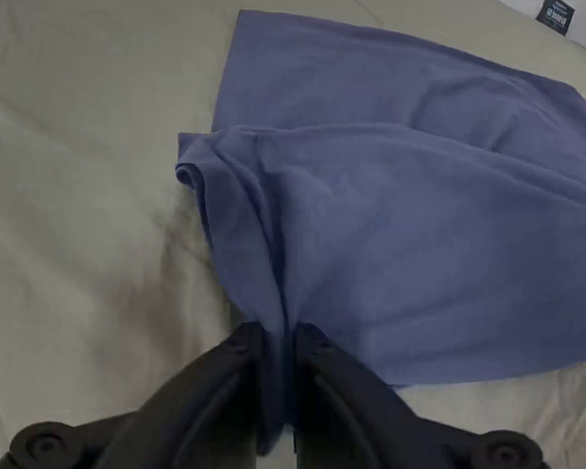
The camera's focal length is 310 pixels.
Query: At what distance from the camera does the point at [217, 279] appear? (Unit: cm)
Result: 13.9
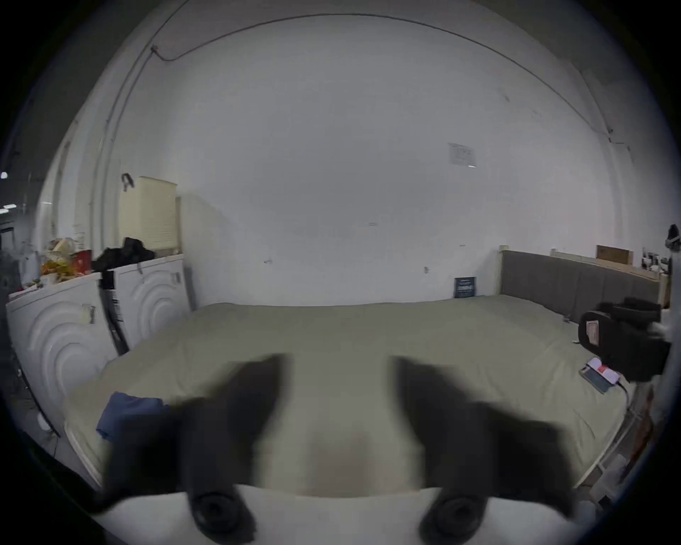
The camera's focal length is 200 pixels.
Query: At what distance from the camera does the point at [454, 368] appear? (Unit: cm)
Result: 49.1
